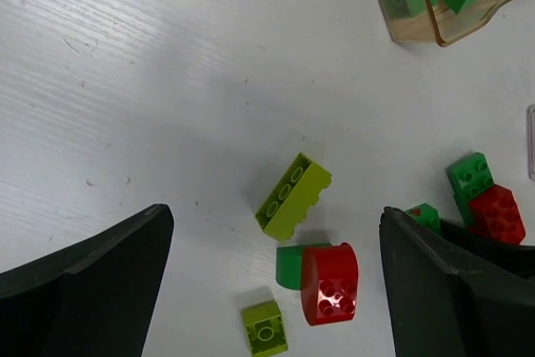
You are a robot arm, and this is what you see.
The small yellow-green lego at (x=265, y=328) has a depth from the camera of 34 centimeters.
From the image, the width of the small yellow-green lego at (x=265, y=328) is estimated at 3 centimeters.
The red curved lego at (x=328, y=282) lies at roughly 30 centimeters from the camera.
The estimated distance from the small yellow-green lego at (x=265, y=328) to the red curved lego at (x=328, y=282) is 8 centimeters.
